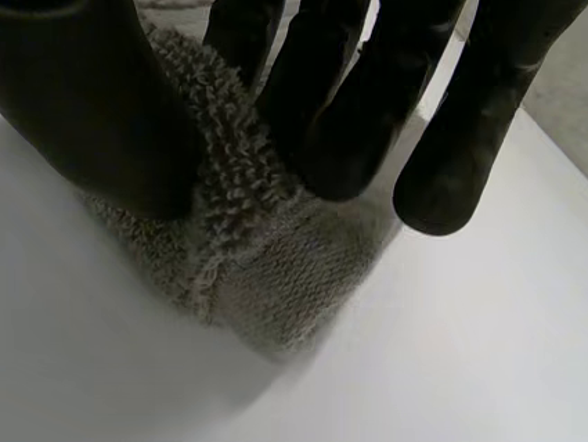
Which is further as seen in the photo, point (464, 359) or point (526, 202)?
point (526, 202)

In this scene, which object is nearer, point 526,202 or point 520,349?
point 520,349

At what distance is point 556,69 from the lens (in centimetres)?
54.4

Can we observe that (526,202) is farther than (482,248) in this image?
Yes

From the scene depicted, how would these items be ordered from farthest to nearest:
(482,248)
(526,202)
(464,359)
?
(526,202) > (482,248) > (464,359)

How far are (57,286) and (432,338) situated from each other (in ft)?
0.434

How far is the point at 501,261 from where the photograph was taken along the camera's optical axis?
0.895 feet

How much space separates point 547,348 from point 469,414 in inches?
3.33

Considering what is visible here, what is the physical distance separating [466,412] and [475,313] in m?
0.047

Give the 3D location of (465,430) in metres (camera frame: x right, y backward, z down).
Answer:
(0.057, -0.183, 0.070)

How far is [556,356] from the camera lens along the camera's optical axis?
0.253 meters

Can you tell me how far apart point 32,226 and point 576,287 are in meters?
0.311

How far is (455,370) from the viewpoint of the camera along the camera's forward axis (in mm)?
195

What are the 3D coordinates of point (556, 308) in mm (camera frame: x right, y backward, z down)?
(136, -287, 45)

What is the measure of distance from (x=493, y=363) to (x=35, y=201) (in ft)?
0.574

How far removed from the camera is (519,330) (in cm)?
24.1

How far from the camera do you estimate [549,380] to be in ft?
0.778

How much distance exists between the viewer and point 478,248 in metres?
0.262

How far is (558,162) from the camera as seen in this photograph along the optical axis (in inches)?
20.35

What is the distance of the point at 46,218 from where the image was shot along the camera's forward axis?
0.121 m

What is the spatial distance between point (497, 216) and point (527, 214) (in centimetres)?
5.2

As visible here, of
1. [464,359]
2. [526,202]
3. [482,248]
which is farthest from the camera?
[526,202]

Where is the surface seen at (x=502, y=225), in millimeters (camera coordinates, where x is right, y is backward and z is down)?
(115, -307, 2)
